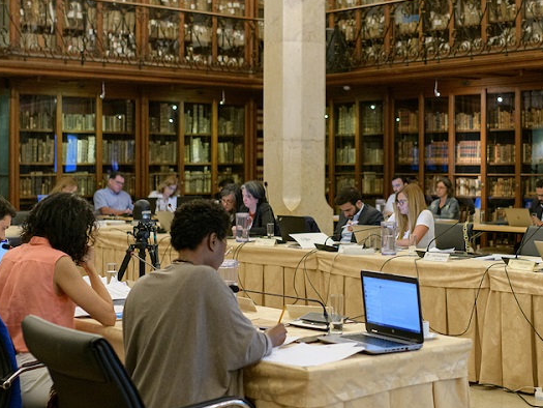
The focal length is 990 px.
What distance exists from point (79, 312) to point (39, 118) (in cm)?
990

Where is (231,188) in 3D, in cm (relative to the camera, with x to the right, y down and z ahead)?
(-38, -14, 942)

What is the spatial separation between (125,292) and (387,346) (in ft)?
6.78

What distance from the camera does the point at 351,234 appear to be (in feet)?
24.9

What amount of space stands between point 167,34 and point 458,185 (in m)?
4.77

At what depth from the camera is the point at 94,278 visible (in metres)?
4.62

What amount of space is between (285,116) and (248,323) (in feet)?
25.1

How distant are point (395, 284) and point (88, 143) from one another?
1136 cm

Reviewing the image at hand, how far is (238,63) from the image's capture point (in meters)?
15.1

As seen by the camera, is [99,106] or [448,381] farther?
[99,106]

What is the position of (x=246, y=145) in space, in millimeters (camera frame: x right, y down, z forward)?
(-386, -919, 15784)

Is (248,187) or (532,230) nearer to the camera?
(532,230)

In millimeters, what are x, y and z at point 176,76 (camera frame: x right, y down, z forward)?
(-1314, -1772, 14028)

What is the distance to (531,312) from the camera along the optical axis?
5.84 metres

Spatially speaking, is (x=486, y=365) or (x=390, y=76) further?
(x=390, y=76)

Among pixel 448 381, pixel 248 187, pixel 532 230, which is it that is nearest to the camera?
pixel 448 381

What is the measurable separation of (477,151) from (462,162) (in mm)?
299

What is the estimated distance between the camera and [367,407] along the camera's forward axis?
10.8 feet

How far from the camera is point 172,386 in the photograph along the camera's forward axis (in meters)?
3.17

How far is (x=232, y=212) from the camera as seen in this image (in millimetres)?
9410

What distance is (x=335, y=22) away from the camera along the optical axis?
14611 mm

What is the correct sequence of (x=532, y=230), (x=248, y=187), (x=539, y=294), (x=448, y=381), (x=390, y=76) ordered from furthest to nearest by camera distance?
1. (x=390, y=76)
2. (x=248, y=187)
3. (x=532, y=230)
4. (x=539, y=294)
5. (x=448, y=381)

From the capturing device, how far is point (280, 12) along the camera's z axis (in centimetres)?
1076
